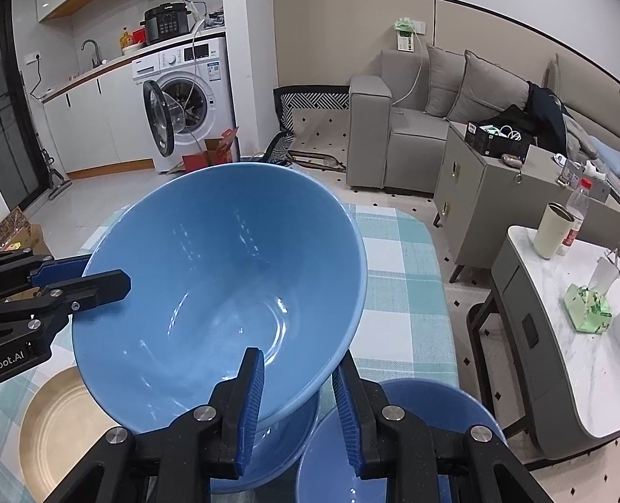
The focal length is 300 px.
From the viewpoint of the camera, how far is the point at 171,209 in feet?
0.625

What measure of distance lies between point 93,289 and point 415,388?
0.240 metres

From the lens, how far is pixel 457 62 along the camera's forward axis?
1.289 metres

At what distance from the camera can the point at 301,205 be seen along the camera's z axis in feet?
0.589

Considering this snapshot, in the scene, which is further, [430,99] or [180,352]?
[430,99]

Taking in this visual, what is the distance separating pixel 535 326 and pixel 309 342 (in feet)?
2.015

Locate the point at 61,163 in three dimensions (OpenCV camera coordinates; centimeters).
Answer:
(-223.7, -89.4, 190.8)

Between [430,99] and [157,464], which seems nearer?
[157,464]

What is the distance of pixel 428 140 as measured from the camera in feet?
4.066

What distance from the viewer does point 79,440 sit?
0.689 ft

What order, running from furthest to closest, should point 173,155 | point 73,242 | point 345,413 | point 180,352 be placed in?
1. point 173,155
2. point 73,242
3. point 180,352
4. point 345,413

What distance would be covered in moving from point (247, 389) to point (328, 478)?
0.540 ft

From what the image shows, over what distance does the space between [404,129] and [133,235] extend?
138.0 cm

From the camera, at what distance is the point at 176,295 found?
0.195 meters

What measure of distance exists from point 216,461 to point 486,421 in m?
0.226

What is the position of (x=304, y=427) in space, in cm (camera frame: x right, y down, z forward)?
(-0.3, 12.4, 18.3)

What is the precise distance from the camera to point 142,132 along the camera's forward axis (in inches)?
67.41

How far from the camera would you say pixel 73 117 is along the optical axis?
5.308 ft

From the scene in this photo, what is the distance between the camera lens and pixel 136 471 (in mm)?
53

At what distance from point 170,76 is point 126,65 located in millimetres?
423

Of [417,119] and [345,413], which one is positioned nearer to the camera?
[345,413]

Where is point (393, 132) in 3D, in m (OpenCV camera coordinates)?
(0.388, -0.565, 1.271)

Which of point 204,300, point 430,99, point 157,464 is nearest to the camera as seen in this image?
point 157,464
